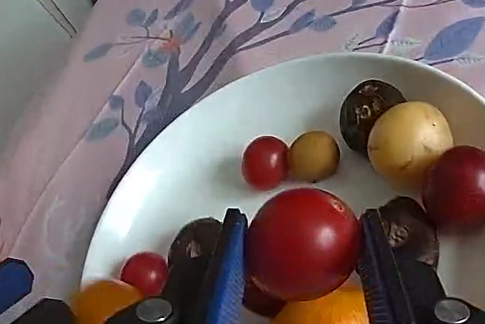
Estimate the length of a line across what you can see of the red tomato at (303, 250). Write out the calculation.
Actual size ~ 2.9 cm
Edges: (293, 188), (312, 299)
Apparent size = sqrt((312 - 293)**2 + (299 - 188)**2) = 113 px
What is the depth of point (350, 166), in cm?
26.5
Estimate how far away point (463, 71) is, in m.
0.291
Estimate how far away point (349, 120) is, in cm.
25.9
